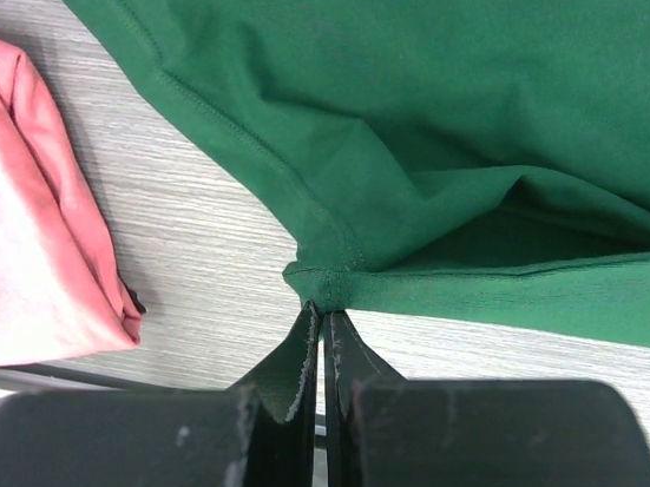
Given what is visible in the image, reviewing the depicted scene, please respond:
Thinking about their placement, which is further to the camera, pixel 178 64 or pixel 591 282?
pixel 178 64

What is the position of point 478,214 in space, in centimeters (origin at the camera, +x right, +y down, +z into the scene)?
(7.3, -1.4, 22.0)

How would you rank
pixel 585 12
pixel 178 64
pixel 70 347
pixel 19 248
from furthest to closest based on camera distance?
pixel 70 347
pixel 19 248
pixel 178 64
pixel 585 12

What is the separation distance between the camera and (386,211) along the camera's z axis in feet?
0.703

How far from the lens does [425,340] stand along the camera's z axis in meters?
0.278

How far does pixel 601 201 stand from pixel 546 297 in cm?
6.4

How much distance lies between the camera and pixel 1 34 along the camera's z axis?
0.713ft

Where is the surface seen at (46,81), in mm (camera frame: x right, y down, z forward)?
(-134, -78, 226)

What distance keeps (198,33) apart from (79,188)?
0.102m

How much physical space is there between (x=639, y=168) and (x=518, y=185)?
0.185 feet

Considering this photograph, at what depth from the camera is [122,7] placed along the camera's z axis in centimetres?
20.0

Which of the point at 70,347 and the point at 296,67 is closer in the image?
the point at 296,67

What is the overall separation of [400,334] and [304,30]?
0.574ft

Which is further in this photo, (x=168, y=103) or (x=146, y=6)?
(x=168, y=103)

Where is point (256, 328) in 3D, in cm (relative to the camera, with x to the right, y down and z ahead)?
(-4.3, 5.4, 29.3)

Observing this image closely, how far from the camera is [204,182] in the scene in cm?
24.3

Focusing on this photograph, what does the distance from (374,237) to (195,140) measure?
0.325 feet

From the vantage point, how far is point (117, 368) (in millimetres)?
332

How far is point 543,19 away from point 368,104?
0.079 meters

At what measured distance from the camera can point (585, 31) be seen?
0.618 feet

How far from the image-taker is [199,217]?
255 mm

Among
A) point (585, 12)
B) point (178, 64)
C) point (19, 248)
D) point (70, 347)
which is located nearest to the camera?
point (585, 12)

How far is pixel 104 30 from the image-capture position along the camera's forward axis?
0.676ft
